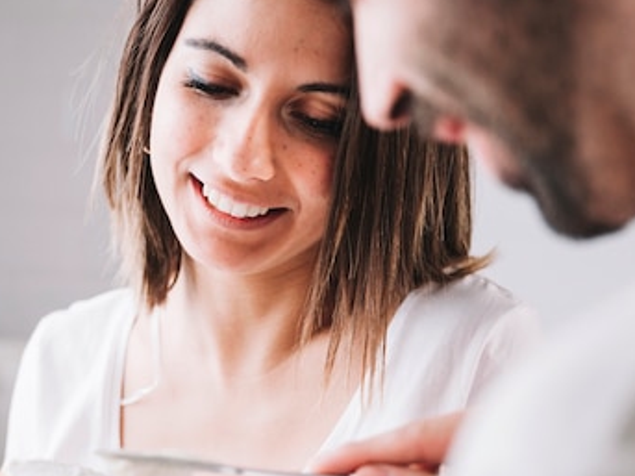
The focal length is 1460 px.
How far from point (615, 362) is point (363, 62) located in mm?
309

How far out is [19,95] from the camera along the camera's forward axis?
270 centimetres

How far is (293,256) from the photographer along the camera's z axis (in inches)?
56.1

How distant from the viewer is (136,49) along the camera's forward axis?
145 cm

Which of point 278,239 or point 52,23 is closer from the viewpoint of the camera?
point 278,239

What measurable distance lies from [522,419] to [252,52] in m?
0.85

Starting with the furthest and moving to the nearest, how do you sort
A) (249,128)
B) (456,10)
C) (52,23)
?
(52,23)
(249,128)
(456,10)

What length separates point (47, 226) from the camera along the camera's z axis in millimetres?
2712

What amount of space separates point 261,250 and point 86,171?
144cm

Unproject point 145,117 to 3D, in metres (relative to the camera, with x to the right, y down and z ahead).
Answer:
(-0.17, -0.12, 1.45)

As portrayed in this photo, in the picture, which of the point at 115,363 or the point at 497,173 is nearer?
the point at 497,173

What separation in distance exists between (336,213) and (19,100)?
1.49 meters

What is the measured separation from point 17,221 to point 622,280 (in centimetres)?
112

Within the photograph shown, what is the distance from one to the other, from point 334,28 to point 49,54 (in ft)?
4.89

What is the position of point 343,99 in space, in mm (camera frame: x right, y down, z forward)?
(22, -122, 1290)

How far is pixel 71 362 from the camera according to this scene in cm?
151

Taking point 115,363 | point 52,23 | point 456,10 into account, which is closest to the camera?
point 456,10

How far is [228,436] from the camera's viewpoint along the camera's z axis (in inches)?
56.8

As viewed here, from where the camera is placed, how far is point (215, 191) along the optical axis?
1298 mm

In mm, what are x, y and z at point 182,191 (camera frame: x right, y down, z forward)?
(-124, -43, 1340)

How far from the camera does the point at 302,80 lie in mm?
1278

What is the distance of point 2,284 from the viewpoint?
2.74 meters

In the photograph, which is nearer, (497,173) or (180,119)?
(497,173)
